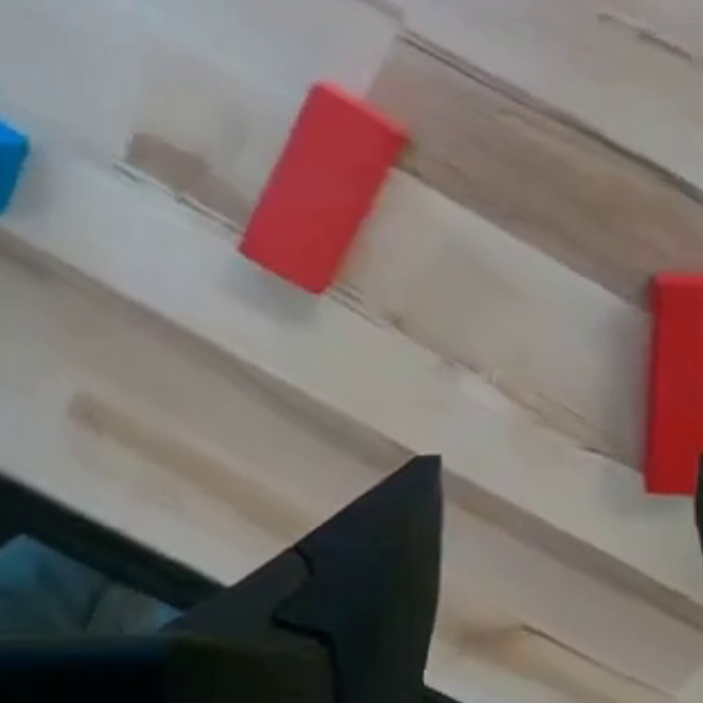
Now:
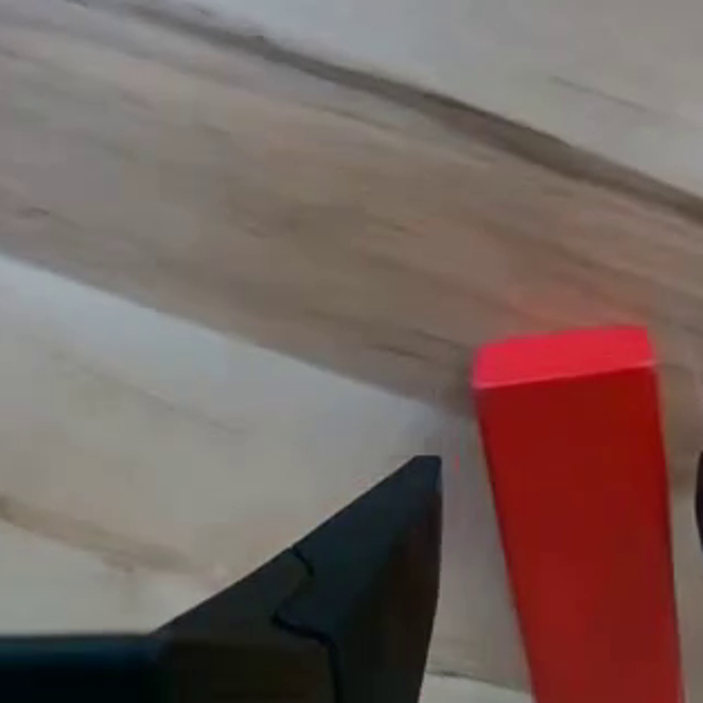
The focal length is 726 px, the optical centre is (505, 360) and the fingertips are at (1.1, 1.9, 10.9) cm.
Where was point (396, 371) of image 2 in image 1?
[612, 280]
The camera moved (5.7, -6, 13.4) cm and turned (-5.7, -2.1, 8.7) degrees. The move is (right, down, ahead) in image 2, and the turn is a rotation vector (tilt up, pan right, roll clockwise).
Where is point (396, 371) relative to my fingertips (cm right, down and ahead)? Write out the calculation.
In image 1: (612, 280)
Lens distortion: small
Without the rotation = (612, 280) rotated by (5.7, 2.1, -8.7) degrees = (622, 188)
Shift in x = 622 - 396 = 226 px
Pixels from centre = 622 - 505 = 117 px
Depth = (focal length * move right - pixels from centre * move ahead) / shift = (726 * 5.7 - 117 * 13.4) / 226 = (4138.2 - 1567.8) / 226 = 2570.4 / 226 = 11.4 cm
Right of the camera = (x - centre x) * depth / focal length = (396 - 505) * 11.4 / 726 = -1.7 cm
Down from the camera = (y - centre y) * depth / focal length = (371 - 360) * 11.4 / 726 = 0.2 cm
Offset = (right, down, depth) - fingertips = (-1.7, 0.2, 11.4) - (1.1, 1.9, 10.9) = (-2.8, -1.7, 0.5) cm
Between the fingers? maybe
